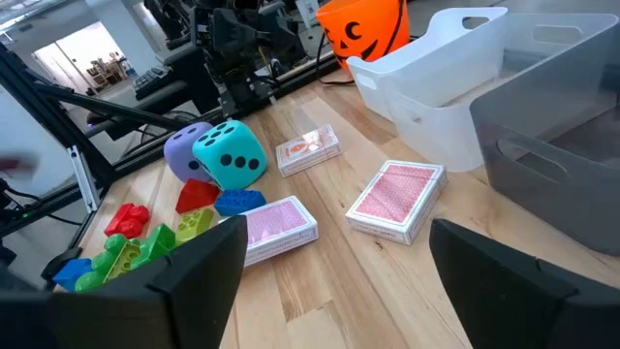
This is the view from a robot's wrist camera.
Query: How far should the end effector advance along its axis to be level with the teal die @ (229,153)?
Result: 32.2 centimeters
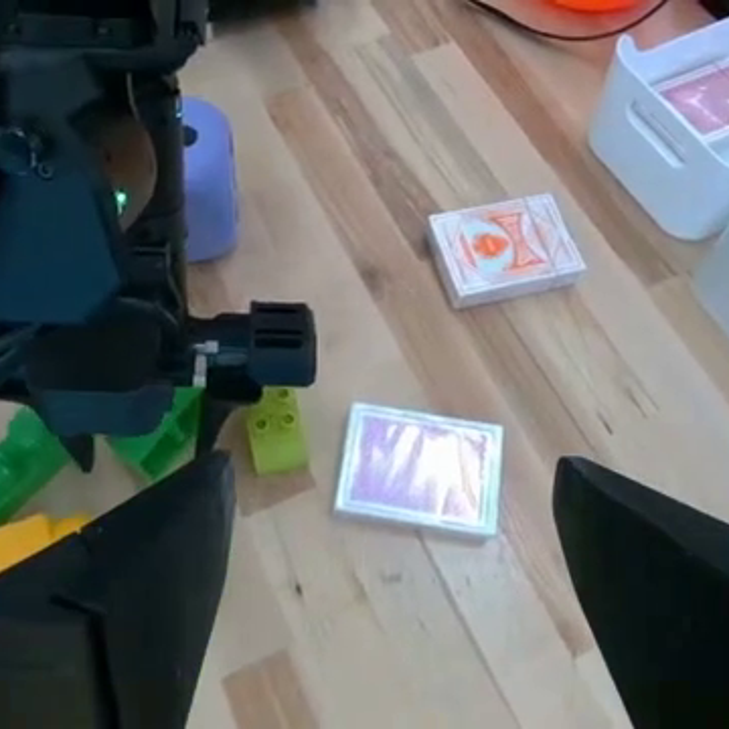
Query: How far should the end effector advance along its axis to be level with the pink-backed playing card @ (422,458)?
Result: 24.4 centimeters
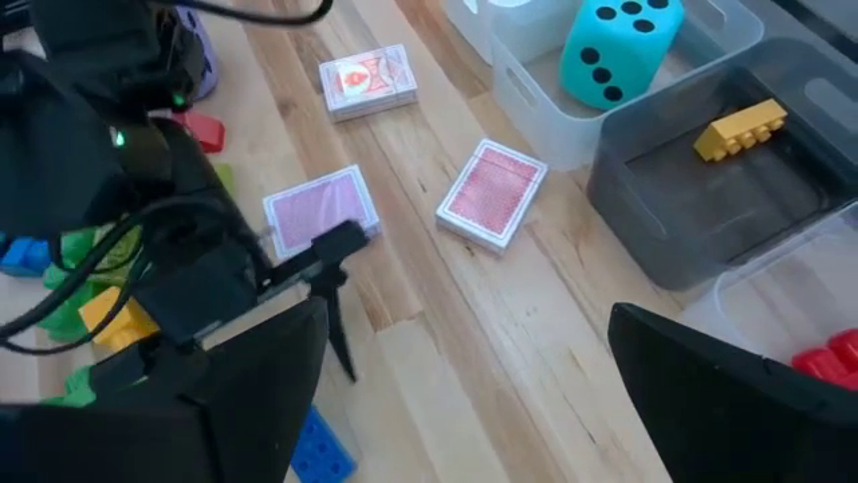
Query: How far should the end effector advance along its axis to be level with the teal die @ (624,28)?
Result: 29.7 centimeters
